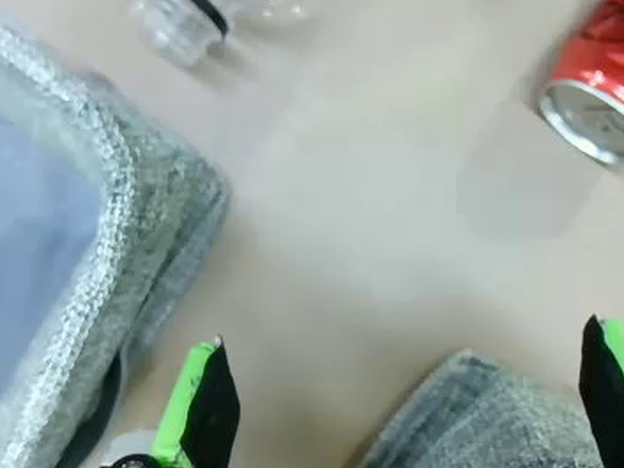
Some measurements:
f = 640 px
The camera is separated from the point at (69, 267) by 246 millimeters.
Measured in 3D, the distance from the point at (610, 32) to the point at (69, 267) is 231 millimeters.
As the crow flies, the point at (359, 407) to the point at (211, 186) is 103 millimeters.
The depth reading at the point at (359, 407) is 247 millimeters.
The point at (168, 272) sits 234 millimeters from the camera.
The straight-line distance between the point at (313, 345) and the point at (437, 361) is 49 millimeters.
